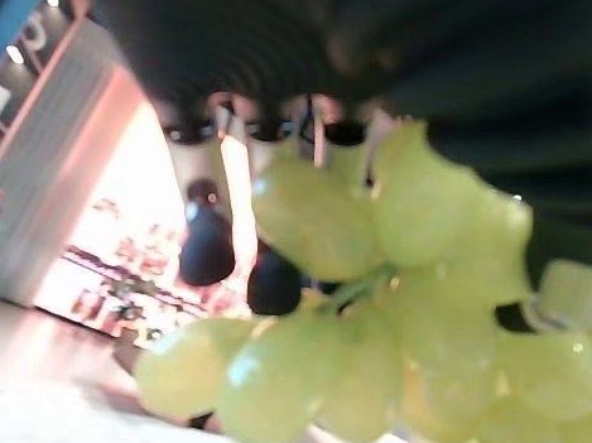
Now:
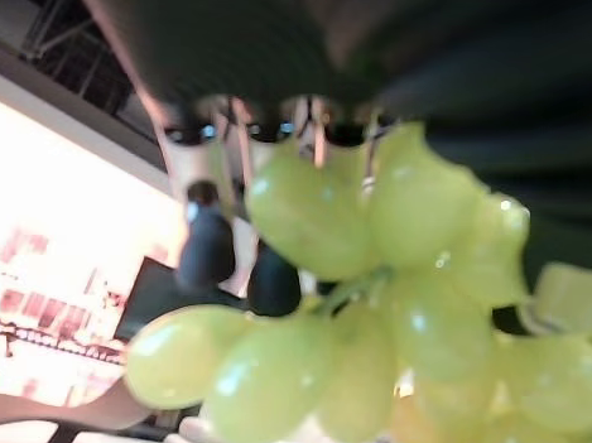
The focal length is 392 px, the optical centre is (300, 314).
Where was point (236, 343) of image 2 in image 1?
moved
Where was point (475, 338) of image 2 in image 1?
moved
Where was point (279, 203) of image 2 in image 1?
moved
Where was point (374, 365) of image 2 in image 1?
moved
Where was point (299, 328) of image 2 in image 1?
moved
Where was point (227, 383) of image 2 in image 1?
moved
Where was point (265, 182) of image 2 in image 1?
moved
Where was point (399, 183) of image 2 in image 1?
moved
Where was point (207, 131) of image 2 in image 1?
on the gripper
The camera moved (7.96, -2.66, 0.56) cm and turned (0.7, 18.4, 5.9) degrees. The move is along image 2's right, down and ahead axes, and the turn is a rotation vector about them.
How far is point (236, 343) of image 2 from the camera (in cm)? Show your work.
Match in image 1: it moved, so can't triangulate
Depth by eye ~ 9.6 cm
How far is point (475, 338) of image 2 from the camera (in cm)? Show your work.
Match in image 1: it moved, so can't triangulate
Depth by eye ~ 10.2 cm
